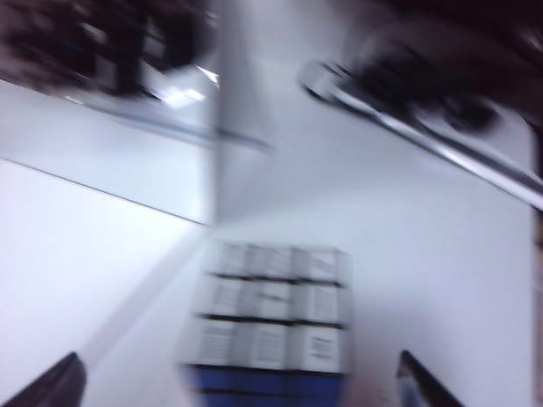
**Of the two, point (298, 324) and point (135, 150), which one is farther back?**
It's point (135, 150).

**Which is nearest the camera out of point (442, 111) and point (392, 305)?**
point (392, 305)

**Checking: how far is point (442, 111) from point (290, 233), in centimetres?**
Straight line: 21 centimetres.

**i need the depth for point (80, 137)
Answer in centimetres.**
35 centimetres.

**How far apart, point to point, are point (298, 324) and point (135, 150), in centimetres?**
Roughly 24 centimetres in a straight line.

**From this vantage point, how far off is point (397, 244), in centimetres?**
The camera is 26 centimetres from point (397, 244).

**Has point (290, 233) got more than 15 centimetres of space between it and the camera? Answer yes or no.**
Yes.

